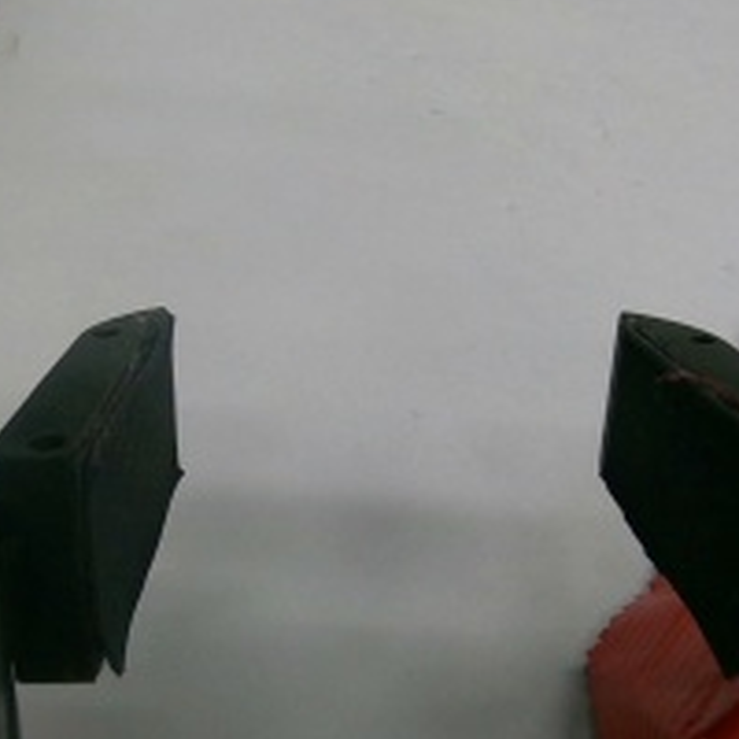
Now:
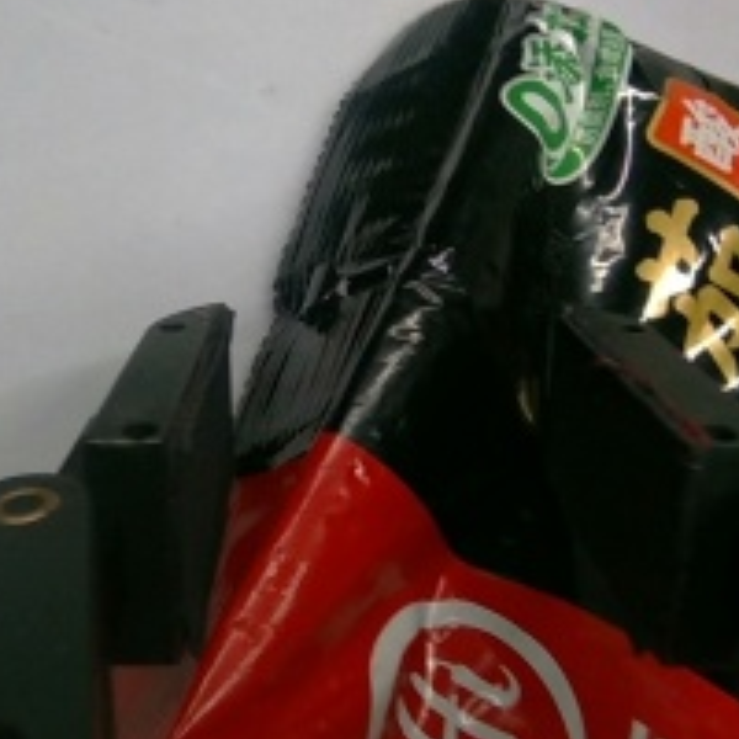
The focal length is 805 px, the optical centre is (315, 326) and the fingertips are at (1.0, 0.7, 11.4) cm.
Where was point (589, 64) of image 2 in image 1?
out of view
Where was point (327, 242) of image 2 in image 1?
out of view
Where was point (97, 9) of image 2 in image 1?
[595, 178]
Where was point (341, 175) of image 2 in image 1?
out of view
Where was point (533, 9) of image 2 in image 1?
out of view
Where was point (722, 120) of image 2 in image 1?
out of view
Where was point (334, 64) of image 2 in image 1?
out of view
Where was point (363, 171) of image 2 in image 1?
out of view
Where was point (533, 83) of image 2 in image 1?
out of view
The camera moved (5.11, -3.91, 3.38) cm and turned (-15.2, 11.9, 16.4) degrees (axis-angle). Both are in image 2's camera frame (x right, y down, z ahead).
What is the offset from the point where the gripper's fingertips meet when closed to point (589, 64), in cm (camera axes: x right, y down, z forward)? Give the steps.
In image 1: out of view, so can't triangulate
Depth by eye ≈ 12.2 cm
Right of the camera = (x - centre x) · depth / focal length = (589 - 315) · 12.2 / 805 = 4.2 cm
Down from the camera = (y - centre y) · depth / focal length = (64 - 326) · 12.2 / 805 = -4.0 cm
Offset = (right, down, depth) - fingertips = (4.2, -4.0, 12.2) - (1.0, 0.7, 11.4) = (3.2, -4.7, 0.8) cm
Would the fingertips close on that exact spot? no
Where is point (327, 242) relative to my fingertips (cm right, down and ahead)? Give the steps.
In image 1: out of view, so can't triangulate
Depth by eye ≈ 10.9 cm
Right of the camera = (x - centre x) · depth / focal length = (327 - 315) · 10.9 / 805 = 0.2 cm
Down from the camera = (y - centre y) · depth / focal length = (242 - 326) · 10.9 / 805 = -1.1 cm
Offset = (right, down, depth) - fingertips = (0.2, -1.1, 10.9) - (1.0, 0.7, 11.4) = (-0.8, -1.8, -0.5) cm
Would the fingertips close on that exact spot? no
